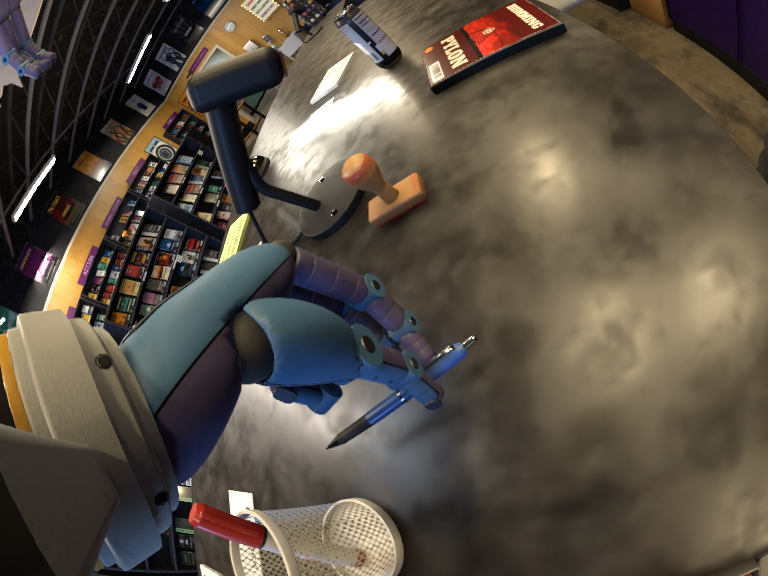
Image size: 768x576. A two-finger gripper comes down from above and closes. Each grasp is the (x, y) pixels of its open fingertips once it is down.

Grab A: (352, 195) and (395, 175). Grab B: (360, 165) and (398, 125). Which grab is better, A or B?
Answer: A

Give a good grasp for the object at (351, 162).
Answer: [[352, 200], [395, 159]]

